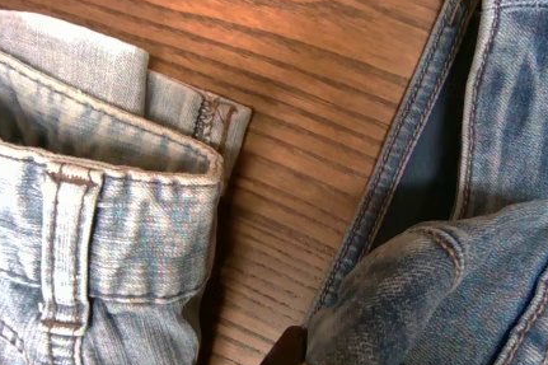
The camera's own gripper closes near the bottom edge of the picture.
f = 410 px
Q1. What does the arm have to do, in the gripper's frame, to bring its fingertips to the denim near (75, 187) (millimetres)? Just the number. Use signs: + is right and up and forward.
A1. (-65, 30, 23)

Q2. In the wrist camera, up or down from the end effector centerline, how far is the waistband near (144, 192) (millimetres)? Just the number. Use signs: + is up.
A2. 26

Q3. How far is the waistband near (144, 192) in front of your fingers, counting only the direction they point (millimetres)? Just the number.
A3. 29

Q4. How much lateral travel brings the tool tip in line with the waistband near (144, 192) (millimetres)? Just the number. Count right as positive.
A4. -50

